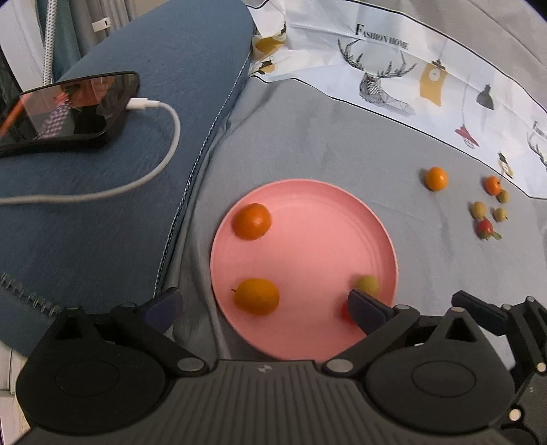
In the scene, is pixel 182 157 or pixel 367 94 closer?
pixel 182 157

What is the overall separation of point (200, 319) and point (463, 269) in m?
0.357

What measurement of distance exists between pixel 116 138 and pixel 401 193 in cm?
35.8

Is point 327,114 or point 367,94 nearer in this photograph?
point 327,114

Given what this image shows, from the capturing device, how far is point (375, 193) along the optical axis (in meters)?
0.330

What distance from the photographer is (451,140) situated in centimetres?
40.3

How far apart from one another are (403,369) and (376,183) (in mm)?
327

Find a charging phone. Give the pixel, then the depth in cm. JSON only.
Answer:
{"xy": [68, 109], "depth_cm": 13.2}

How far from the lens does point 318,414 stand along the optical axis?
0.043 meters

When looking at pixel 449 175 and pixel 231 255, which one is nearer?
pixel 231 255

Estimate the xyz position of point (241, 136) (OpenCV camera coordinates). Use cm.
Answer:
(-3.4, -12.4, 32.5)

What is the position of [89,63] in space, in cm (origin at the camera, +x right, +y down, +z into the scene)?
(-19.2, -17.9, 18.1)

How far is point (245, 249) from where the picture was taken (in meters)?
0.267

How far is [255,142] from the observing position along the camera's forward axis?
327 mm

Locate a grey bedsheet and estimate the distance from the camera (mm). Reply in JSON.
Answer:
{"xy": [307, 136], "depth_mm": 359}

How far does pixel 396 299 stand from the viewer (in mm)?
267

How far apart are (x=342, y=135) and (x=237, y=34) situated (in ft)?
0.787

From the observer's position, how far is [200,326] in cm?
22.2

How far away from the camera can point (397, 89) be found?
442 mm
